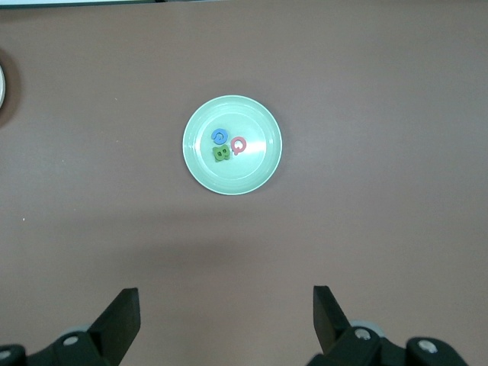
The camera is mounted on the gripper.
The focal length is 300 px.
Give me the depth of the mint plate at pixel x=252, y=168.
23.8 inches
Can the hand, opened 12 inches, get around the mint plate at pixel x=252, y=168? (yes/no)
yes
